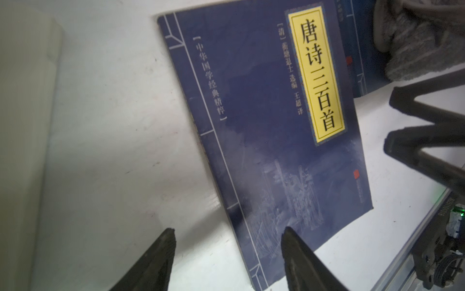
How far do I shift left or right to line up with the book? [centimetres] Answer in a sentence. The horizontal offset in the image from the tool tip to the book is 3.2 cm to the right.
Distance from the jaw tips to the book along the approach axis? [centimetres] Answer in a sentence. The along-axis distance from the fingertips to the book works out to 5.2 cm.
